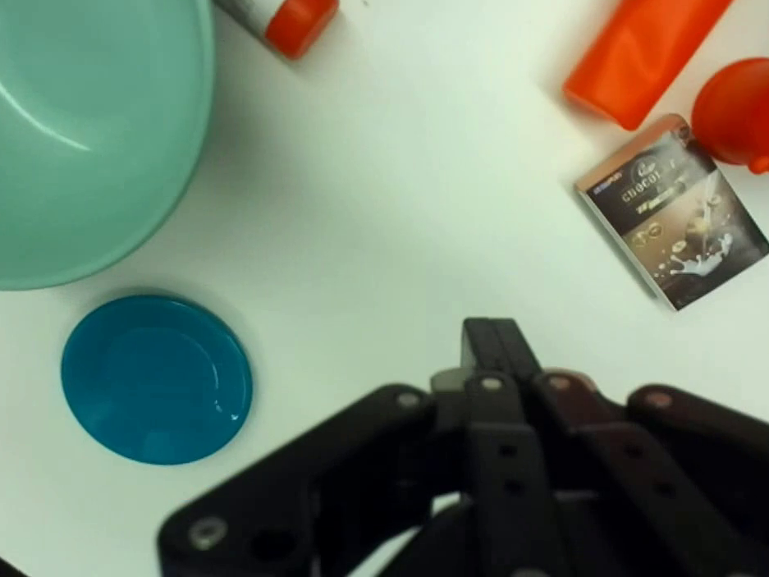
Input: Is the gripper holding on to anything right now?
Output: It doesn't appear to be holding anything.
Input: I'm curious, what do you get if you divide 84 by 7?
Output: It's 12
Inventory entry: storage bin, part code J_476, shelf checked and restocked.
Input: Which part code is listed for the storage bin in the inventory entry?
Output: J_476
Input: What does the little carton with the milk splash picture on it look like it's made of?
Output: It looks like it's made of thin printed cardboard.
Input: Estimate the actual length of the chocolate box at (676, 212).
Output: 7.8cm
Input: Give your best guess for how wide the small blue disc at (157, 380) is.
Output: 10.1cm
Input: Would you mind estimating how wide the chocolate box at (676, 212) is?
Output: 5.4cm
Input: Next, the distance between the bowl at (13, 142) and the small blue disc at (157, 380).
Output: 13.5cm
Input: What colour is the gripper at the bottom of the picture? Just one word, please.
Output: Black
